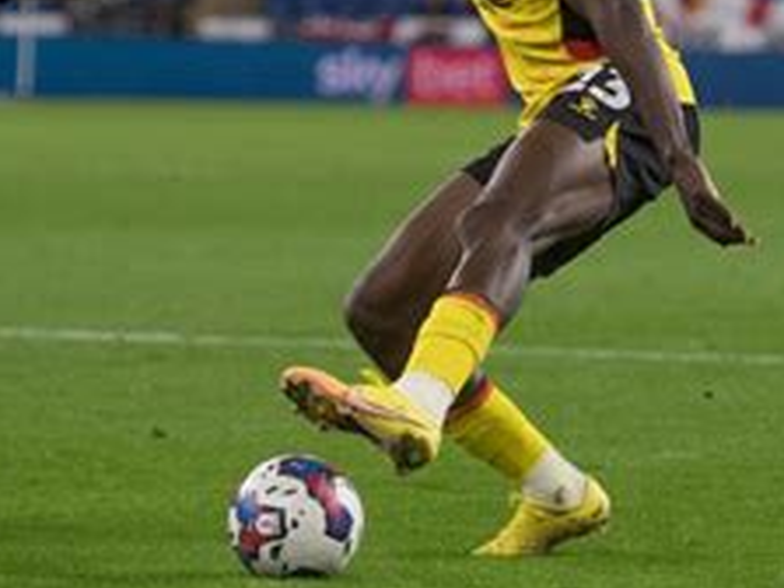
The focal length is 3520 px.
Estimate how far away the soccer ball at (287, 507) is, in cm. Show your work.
Opposite edges: (226, 515), (365, 515)
Physical span ~ 33.2 cm
Span in the image = 365 - 226 = 139 px
Distance from the camera = focal length * physical span / span in the image = 3520 * 33.2 / 139 = 840.7 cm
